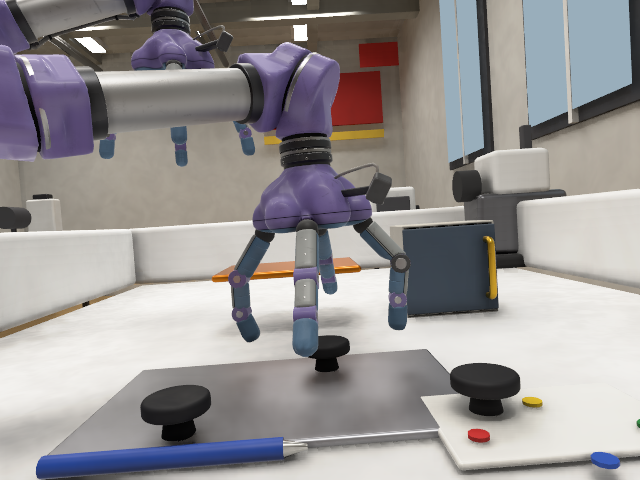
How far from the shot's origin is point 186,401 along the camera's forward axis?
36.3 centimetres

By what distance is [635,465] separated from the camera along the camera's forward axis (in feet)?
0.990

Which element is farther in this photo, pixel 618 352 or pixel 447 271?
pixel 447 271

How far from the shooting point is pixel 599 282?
270.7cm

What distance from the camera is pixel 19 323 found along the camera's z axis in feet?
3.120

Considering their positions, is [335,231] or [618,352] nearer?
[618,352]

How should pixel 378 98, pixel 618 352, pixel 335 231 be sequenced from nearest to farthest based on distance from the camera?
pixel 618 352 < pixel 335 231 < pixel 378 98

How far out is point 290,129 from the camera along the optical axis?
49.1 cm

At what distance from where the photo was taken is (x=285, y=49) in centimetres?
48.3

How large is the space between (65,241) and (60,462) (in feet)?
3.092

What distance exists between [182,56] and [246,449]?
0.566 m

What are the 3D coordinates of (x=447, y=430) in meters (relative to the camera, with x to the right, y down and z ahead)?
(0.099, 0.148, 0.352)

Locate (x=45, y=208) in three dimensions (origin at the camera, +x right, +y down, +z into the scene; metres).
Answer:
(-3.581, -0.411, 5.908)

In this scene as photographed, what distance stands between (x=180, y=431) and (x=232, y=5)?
22.033ft

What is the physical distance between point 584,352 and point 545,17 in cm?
313.6

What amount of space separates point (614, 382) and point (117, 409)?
1.595ft

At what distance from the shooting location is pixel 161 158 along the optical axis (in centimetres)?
764.7

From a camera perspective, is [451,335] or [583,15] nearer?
[451,335]

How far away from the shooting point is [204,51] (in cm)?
70.3

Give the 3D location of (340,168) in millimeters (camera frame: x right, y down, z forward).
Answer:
(350, -1220, 7728)

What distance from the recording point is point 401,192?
3.362 meters

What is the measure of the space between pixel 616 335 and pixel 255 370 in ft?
1.556

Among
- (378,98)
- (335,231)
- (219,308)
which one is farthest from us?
(378,98)
